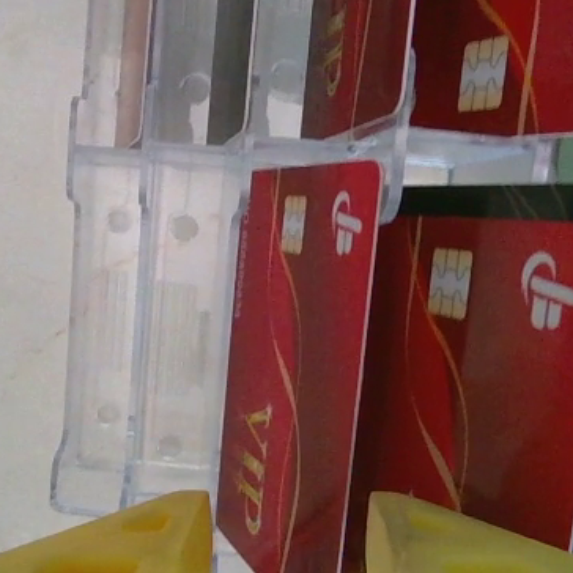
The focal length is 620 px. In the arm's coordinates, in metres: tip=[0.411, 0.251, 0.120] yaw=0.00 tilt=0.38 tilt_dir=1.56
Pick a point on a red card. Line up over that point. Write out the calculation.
Red card: at (301, 395)
Spot straight below the gripper: (290, 503)
Error right in the picture ≈ 0.002 m
Error up in the picture ≈ 0.017 m
Picture right, in the arm's axes = (cos(yaw), sin(yaw)) = (cos(0.00), sin(0.00)) = (1.000, 0.000)
Picture up, in the arm's axes = (-sin(yaw), cos(yaw)) = (0.000, 1.000)
Move = error right * picture right + error up * picture up = 0.002 * (1.000, 0.000) + 0.017 * (0.000, 1.000) = (0.002, 0.017) m
Target = tip + move = (0.411, 0.251) + (0.002, 0.017) = (0.413, 0.268) m
Length of the move = sqrt(0.002^2 + 0.017^2) = 0.017 m
Lined up before the move (within 0.02 m)? 0.017 < 0.02, so yes
